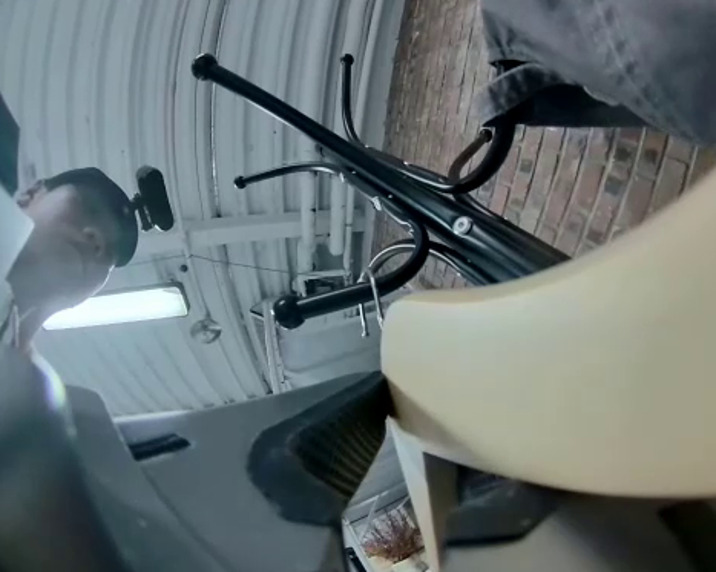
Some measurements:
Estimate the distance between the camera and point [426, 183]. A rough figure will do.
roughly 155 mm

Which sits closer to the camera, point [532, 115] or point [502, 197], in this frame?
point [532, 115]

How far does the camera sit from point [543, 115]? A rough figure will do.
roughly 87 mm

